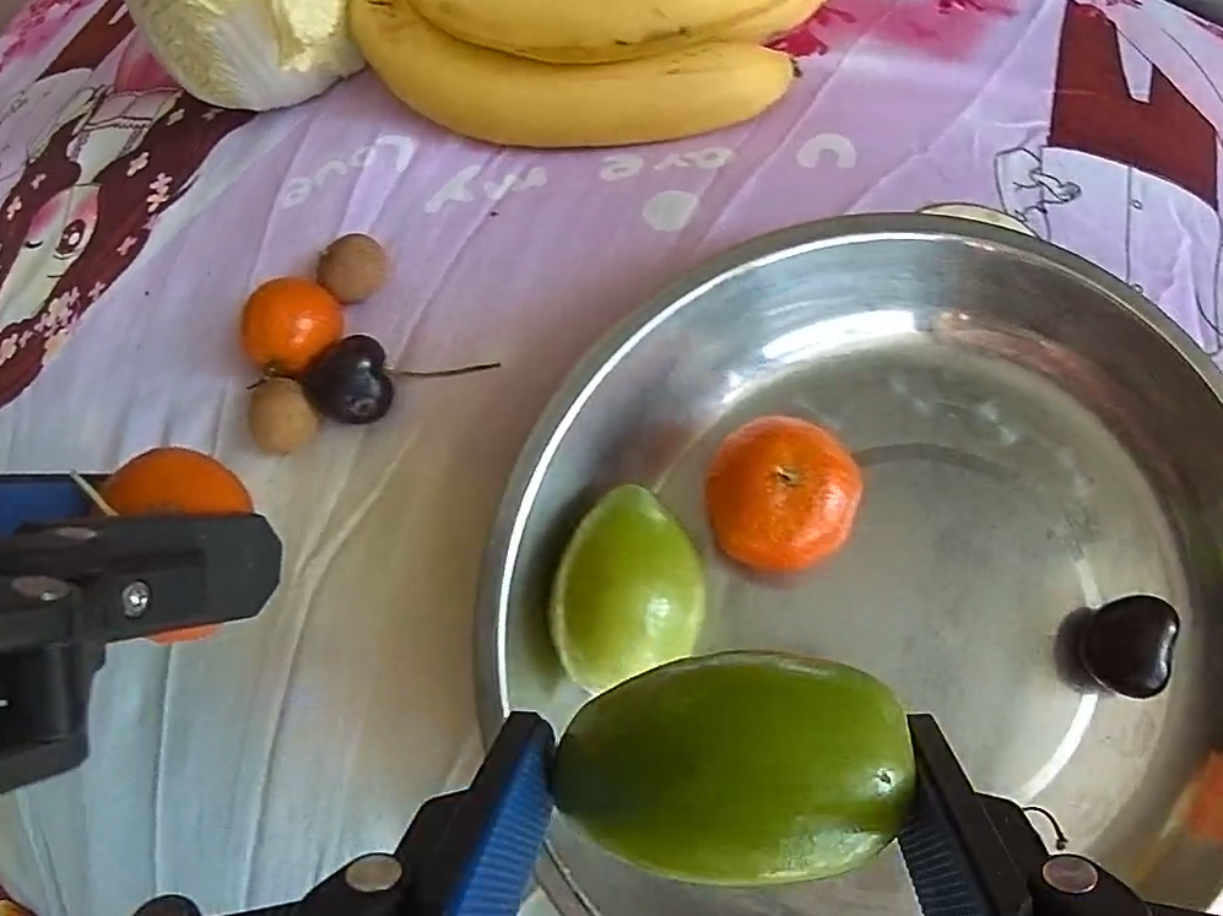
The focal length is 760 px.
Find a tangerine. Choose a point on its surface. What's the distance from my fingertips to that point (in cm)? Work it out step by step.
Where the fingertips would meet: at (717, 734), depth ≈ 12.9 cm
Tangerine: at (783, 487), depth ≈ 18.1 cm
Forward = object depth - fingertip depth = 18.1 - 12.9 = 5.2 cm
Right of the fingertips ≈ 1.6 cm
Down from the fingertips ≈ -4.6 cm
Total distance = √(forward² + right² + down²) = √(5.2² + 1.6² + (-4.6)²) = 7.1 cm
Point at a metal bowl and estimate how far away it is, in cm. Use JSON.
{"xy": [1049, 454], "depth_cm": 21.6}
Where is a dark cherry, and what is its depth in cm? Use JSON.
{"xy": [346, 381], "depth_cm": 21.0}
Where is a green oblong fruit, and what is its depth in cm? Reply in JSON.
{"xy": [735, 764], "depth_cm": 9.7}
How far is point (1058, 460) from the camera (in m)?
0.215
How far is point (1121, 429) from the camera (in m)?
0.211
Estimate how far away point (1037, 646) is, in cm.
20.4
